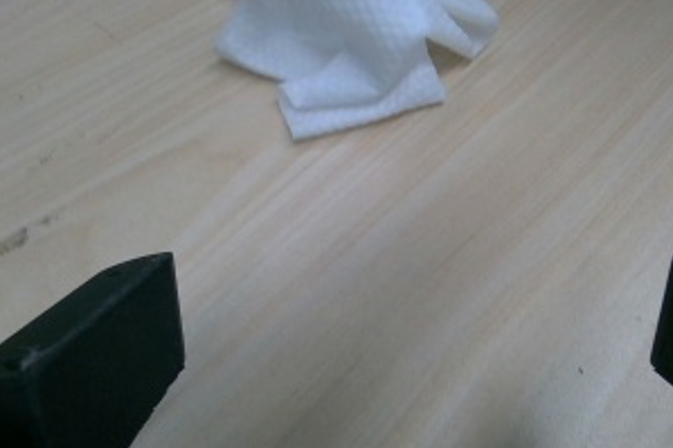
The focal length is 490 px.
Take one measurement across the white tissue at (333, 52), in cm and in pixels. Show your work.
Physical span ≈ 9.8 cm
Opposite edges: (221, 52), (478, 52)
Span in the image = 478 - 221 = 257 px
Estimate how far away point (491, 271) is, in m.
0.15
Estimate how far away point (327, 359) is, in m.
0.14
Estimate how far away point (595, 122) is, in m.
0.18
